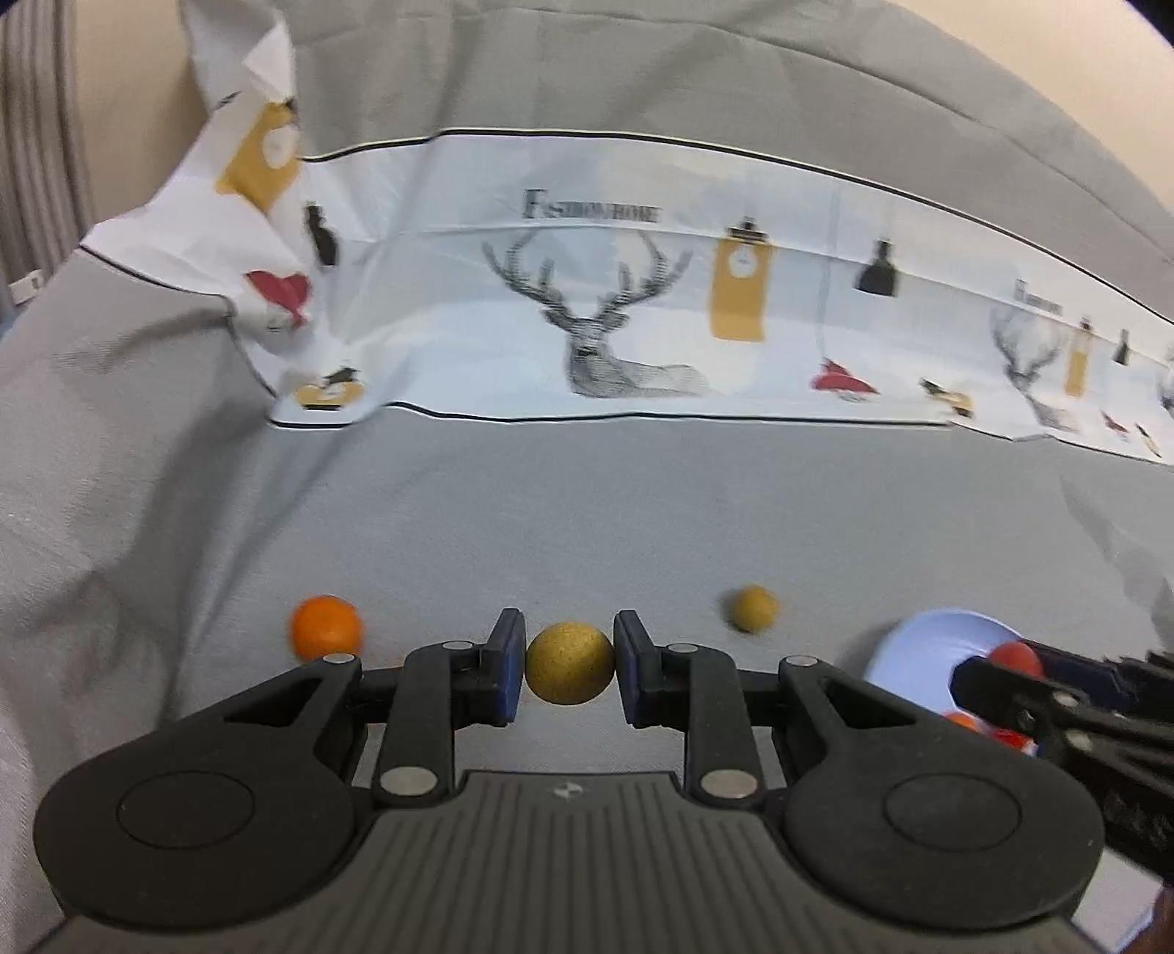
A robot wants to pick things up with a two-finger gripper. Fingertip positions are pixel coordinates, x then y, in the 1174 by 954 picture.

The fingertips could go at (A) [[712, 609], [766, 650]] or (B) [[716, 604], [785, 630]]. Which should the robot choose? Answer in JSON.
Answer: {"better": "B", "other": "slips"}

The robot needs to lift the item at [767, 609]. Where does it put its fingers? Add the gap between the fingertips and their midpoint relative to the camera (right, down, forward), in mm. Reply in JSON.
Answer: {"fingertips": [[719, 594], [783, 636]], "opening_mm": 48, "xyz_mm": [108, 75, 315]}

